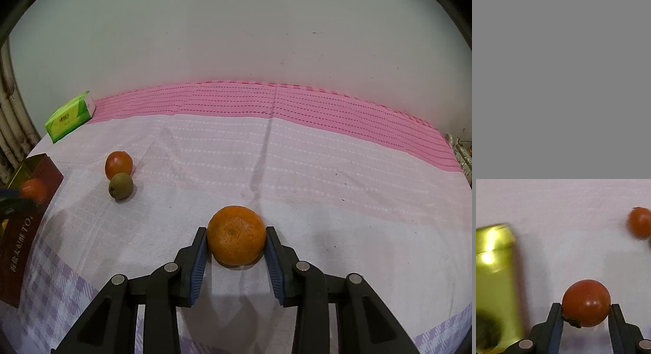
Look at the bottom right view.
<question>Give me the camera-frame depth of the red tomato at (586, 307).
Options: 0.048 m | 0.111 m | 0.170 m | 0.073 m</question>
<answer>0.111 m</answer>
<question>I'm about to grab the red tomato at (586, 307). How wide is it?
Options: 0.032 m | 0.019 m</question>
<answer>0.032 m</answer>
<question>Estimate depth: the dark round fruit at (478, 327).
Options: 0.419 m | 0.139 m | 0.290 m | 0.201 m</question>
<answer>0.139 m</answer>
